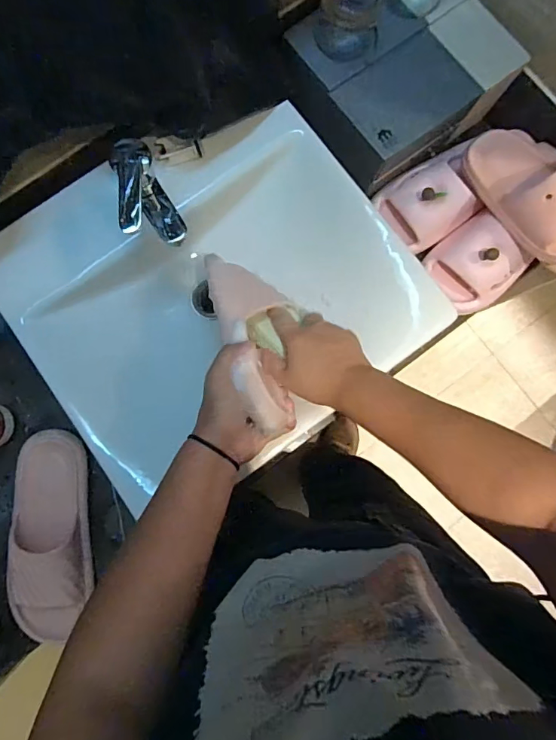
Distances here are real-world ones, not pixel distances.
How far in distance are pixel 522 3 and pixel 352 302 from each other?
1.414 ft

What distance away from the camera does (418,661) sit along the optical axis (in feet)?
0.810

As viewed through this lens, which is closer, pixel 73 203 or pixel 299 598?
pixel 299 598

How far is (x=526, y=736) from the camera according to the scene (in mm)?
212

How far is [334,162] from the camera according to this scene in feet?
1.927

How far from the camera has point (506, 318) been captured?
4.506ft

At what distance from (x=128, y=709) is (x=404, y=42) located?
750 mm

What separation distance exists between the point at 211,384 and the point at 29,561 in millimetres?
359

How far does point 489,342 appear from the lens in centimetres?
136.7

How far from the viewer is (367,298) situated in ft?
2.109

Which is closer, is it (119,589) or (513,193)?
(119,589)

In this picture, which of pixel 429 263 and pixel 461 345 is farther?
pixel 461 345

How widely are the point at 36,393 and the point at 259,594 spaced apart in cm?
45.6

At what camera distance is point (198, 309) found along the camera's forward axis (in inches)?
26.27

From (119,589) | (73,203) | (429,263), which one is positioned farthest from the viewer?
(429,263)

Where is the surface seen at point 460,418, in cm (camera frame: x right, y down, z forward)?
(15.1, 3.8, 41.5)

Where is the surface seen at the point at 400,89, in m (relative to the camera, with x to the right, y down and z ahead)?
(0.157, -0.369, 0.598)

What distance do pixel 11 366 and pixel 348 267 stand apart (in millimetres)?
498

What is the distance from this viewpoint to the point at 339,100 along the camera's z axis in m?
0.587

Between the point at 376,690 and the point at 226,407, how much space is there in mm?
267

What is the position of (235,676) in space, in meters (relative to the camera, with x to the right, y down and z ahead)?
(-0.028, 0.182, 0.292)

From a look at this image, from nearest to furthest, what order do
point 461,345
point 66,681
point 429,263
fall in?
point 66,681
point 429,263
point 461,345

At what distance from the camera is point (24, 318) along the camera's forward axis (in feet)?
1.809
